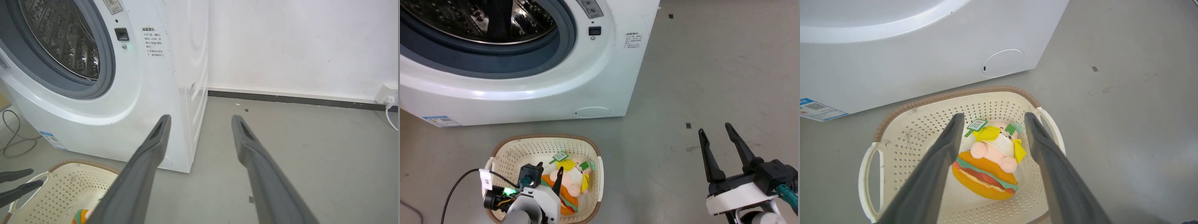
The photo places the spot at <87, 14> at a depth of 10 inches.
The camera sees the white wall near <295, 46> at a depth of 26 inches.
From where the picture was taken, the spot at <332, 78> is about 28 inches away.
The distance between the camera and the spot at <134, 100> comes out to 14 inches.
Seen from the camera, the spot at <180, 22> lies at a depth of 11 inches.
From the lens, the spot at <71, 153> is about 26 inches away.
The camera sees the spot at <158, 150> at a depth of 3 inches.
